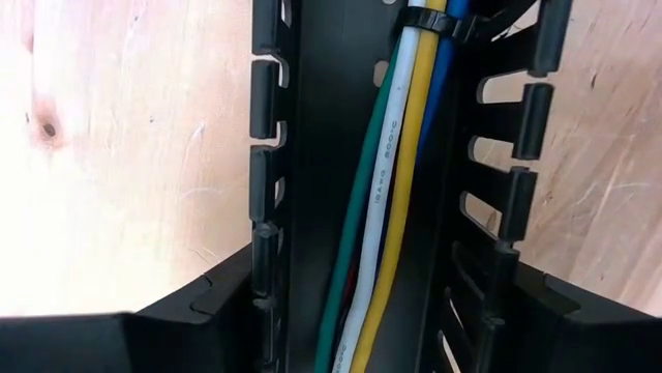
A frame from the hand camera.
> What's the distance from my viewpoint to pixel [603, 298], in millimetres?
Approx. 64 mm
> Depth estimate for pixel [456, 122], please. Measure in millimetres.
Approx. 89 mm
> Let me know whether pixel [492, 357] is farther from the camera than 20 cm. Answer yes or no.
No
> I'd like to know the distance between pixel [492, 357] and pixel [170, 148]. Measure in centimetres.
Approx. 9.4 cm
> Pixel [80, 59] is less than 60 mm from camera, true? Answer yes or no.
No
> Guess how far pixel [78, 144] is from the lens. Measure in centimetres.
Approx. 8.9 cm
